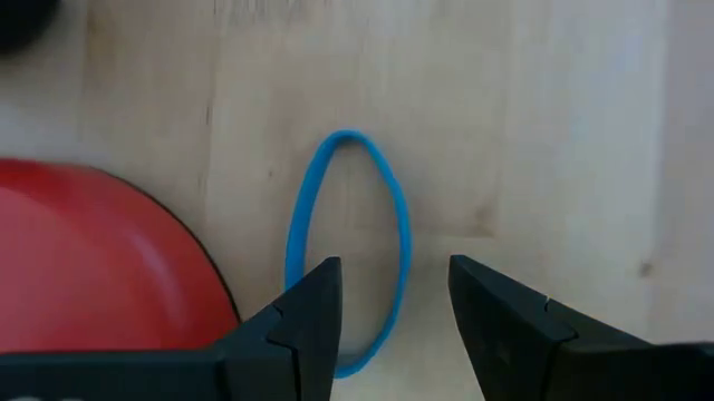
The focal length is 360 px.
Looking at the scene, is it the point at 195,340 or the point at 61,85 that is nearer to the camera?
the point at 195,340

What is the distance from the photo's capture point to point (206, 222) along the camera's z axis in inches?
4.69

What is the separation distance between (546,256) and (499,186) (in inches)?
1.02

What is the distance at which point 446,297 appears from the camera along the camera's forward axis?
0.113 meters

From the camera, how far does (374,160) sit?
116 mm

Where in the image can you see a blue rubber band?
(348, 251)

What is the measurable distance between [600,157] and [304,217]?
0.095 meters

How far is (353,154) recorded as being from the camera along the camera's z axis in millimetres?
117

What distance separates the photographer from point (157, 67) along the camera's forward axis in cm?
12.3

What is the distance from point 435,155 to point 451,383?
0.072 metres

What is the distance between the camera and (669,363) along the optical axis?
0.125 ft

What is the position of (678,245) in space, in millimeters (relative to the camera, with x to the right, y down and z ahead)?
(97, 13, 109)

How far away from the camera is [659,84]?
0.363ft

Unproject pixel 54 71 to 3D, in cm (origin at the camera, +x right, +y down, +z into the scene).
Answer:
(-10.7, -4.6, 12.5)

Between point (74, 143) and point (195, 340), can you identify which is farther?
point (74, 143)

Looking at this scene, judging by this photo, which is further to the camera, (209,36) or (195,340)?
(209,36)

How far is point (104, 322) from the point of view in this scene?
0.093 meters

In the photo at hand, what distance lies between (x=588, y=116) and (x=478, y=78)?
0.118 ft
